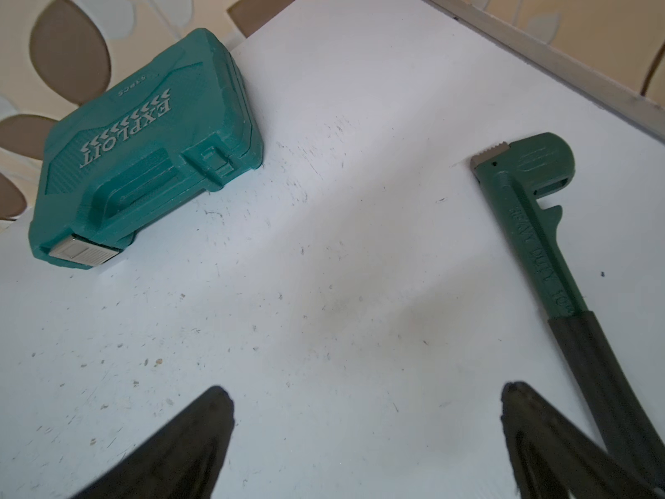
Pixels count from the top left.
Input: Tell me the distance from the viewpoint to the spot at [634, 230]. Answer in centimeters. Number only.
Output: 16.4
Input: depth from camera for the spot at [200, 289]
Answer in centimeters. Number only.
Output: 28.3
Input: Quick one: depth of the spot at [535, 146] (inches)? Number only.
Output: 7.6
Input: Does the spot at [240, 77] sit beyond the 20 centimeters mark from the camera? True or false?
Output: true
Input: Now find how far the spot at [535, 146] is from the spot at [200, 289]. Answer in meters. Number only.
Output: 0.310
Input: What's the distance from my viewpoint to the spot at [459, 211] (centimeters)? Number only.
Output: 21.5
